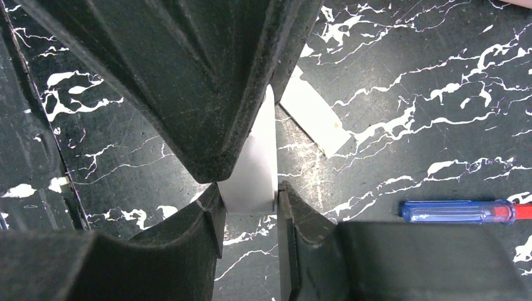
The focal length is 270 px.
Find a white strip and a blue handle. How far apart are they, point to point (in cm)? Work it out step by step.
White strip: at (303, 103), depth ~ 23.6 cm
Blue handle: at (466, 211), depth ~ 24.8 cm
Gap in the image plane ~ 18.0 cm
Depth gap = 24.8 - 23.6 = 1.2 cm
Distance = sqrt(gap in the image plane**2 + depth gap**2) = sqrt(18.0**2 + 1.2**2) = 18.0 cm
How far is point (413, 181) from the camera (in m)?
0.261
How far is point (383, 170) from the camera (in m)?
0.259
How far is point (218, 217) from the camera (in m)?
0.126
